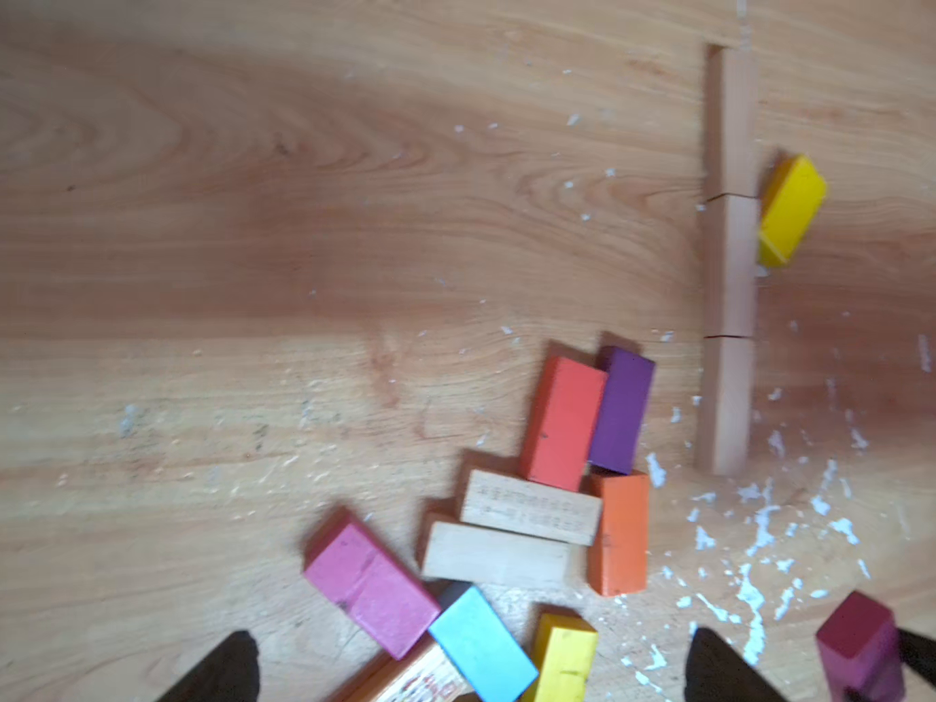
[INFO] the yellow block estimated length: 65 mm
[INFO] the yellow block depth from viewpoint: 278 mm
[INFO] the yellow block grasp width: 35 mm
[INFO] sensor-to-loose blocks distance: 225 mm
